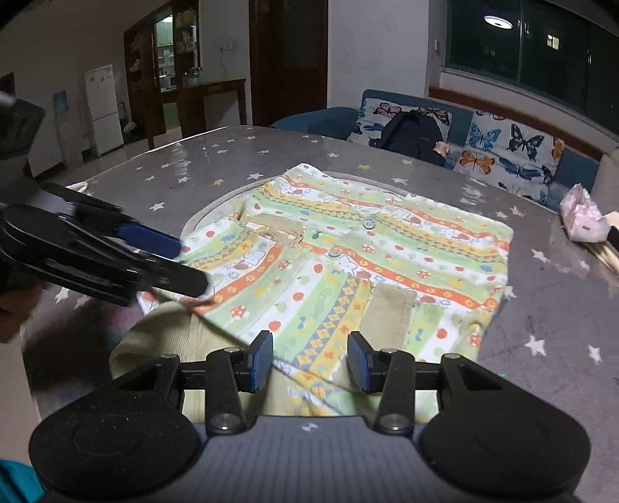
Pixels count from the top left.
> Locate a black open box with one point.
This image doesn't seem to have a black open box in it.
> Where in the image do you see the fridge, and how far from the camera (in inches)?
102,108, 117 inches
> Less than 14 inches between the lens and pixel 322,389? Answer yes or no.
Yes.
